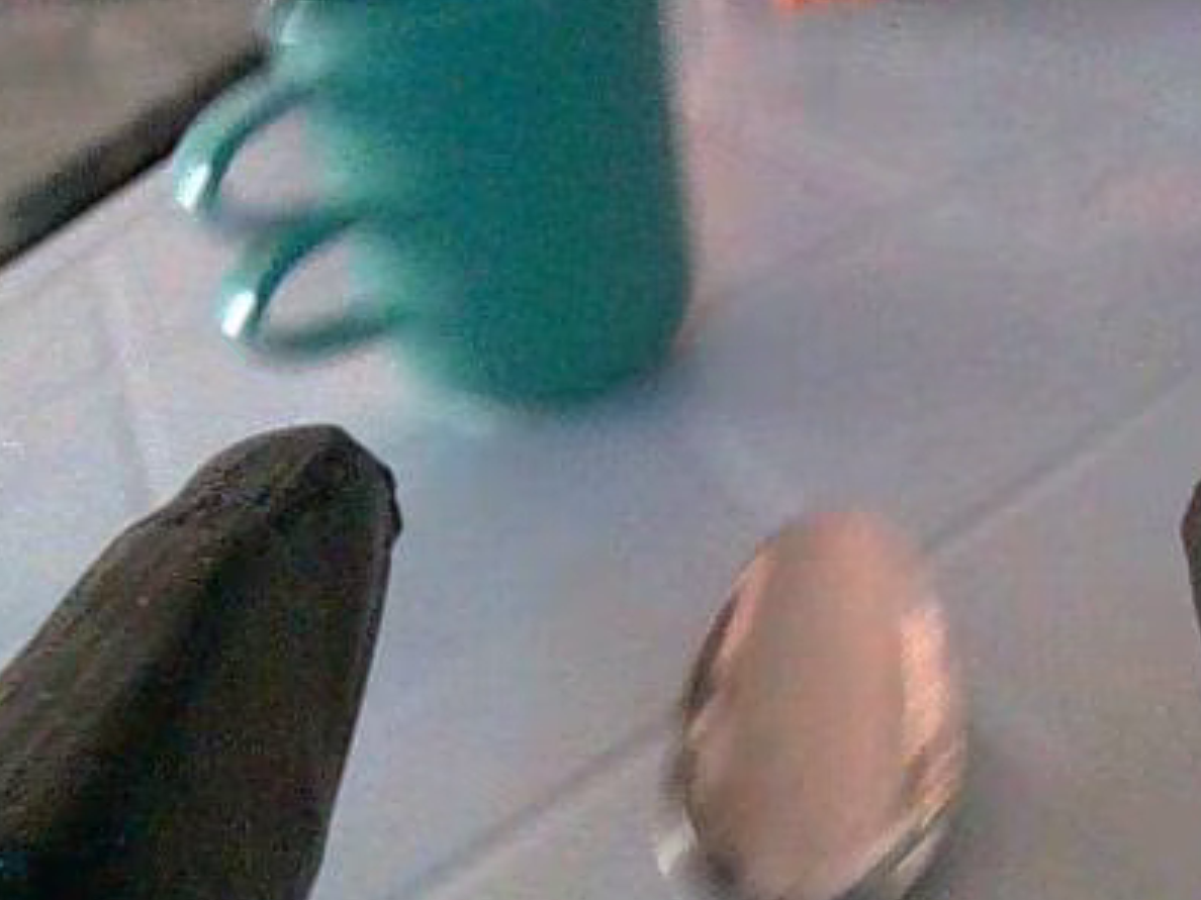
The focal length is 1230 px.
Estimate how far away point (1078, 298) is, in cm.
28.8
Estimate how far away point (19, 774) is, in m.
0.060
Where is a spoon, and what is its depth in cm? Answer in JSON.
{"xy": [817, 765], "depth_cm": 16.8}
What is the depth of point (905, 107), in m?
0.414
